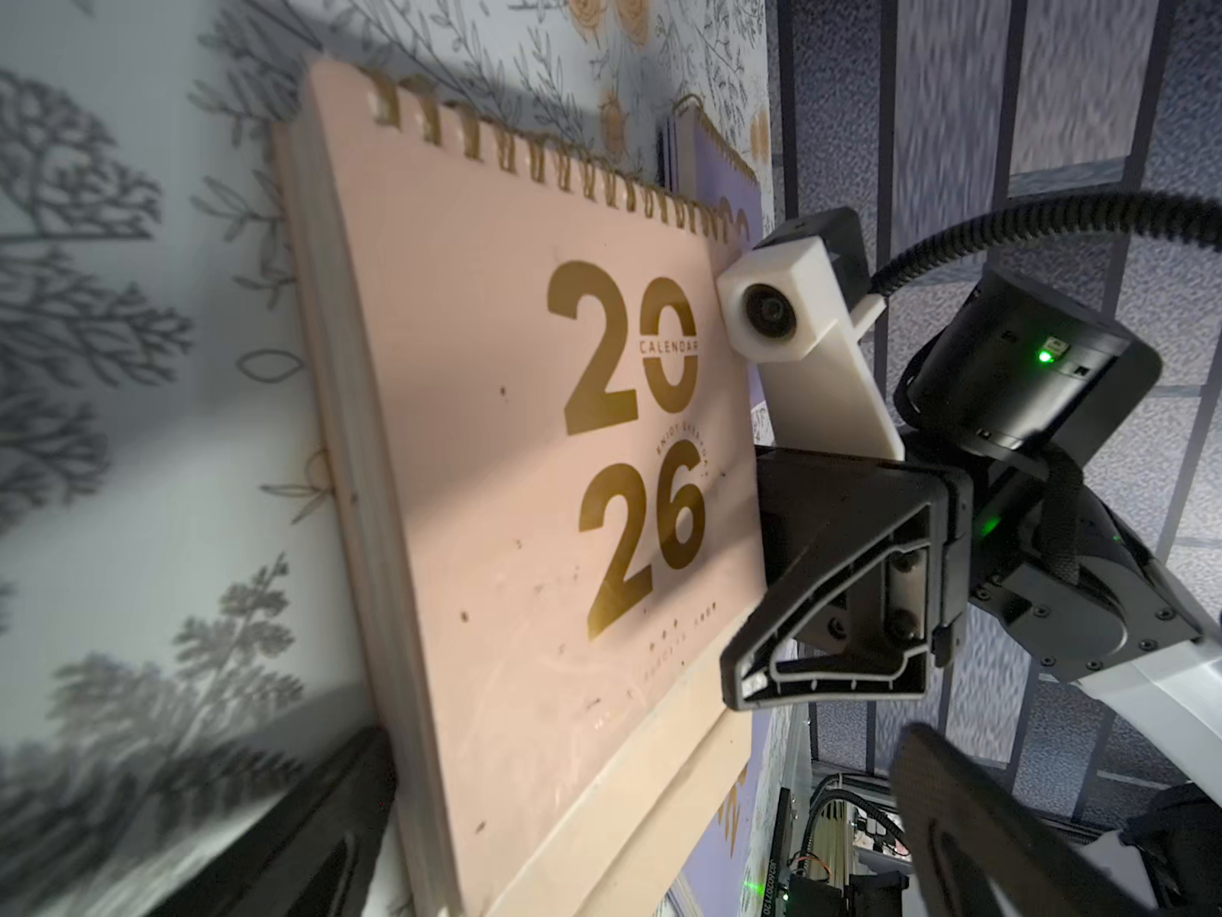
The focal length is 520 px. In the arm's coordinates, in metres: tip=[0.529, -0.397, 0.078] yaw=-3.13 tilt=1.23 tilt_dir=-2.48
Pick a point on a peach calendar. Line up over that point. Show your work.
Peach calendar: at (501, 714)
Where the gripper would land: (533, 727)
Offset right in the picture: about -0.009 m
Offset up in the picture: about 0.004 m
Picture right, in the arm's axes = (cos(yaw), sin(yaw)) = (cos(-3.13), sin(-3.13)) = (-1.000, -0.012)
Picture up, in the arm's axes = (-sin(yaw), cos(yaw)) = (0.012, -1.000)
Move = offset right * picture right + offset up * picture up = -0.009 * (-1.000, -0.012) + 0.004 * (0.012, -1.000) = (0.009, -0.004) m
New position = tip + move = (0.529, -0.397) + (0.009, -0.004) = (0.538, -0.401) m
Length of the move = sqrt(0.009^2 + (-0.004)^2) = 0.010 m
Already lined up (within 0.02 m)? 0.010 < 0.02, so yes
